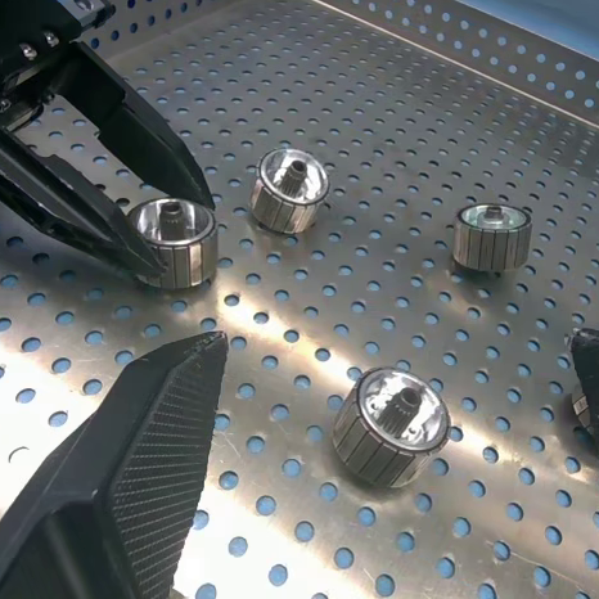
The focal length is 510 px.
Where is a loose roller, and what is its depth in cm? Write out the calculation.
Position in the image: (393, 426)
Edges: (348, 472), (425, 384)
Apparent size = sqrt((425 - 348)^2 + (472 - 384)^2) = 117 px
Actual size ≈ 4.2 cm
Distance from the camera = focal length * actual size / apparent size = 510 * 4.2 / 117 = 18.3 cm
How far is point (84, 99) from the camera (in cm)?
21.1
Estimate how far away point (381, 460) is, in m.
0.172
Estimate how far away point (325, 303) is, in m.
0.237
